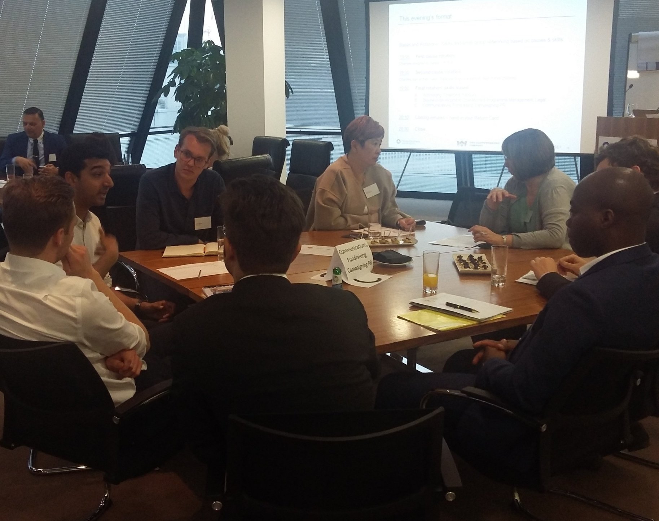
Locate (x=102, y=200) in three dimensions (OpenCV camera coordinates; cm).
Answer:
(-108, -29, 309)

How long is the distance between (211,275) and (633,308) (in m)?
1.71

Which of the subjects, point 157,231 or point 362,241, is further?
point 157,231

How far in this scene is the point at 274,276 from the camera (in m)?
1.56

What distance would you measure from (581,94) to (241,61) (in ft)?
11.3

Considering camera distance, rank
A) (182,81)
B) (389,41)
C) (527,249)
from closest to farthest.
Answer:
(527,249) < (389,41) < (182,81)

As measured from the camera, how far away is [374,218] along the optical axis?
160 inches

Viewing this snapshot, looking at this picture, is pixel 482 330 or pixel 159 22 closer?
pixel 482 330

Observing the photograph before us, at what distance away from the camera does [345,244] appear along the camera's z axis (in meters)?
2.72

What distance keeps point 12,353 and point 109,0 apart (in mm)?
6901

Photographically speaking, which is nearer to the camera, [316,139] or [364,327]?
[364,327]

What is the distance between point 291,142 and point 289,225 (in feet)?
23.8

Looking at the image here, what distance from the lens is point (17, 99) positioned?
24.0 feet

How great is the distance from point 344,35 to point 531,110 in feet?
9.86

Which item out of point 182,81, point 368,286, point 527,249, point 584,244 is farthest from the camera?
point 182,81

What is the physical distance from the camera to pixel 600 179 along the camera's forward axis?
1.93 metres

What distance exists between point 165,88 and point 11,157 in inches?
93.0

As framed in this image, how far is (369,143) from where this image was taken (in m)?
3.99

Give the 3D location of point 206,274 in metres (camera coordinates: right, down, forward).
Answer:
(-0.54, 0.06, 2.85)

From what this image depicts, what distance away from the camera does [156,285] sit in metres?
3.42

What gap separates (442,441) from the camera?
146 cm

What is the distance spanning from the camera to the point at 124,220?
13.7 feet

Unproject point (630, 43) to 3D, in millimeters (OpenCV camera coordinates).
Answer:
(2479, -1786, 5355)
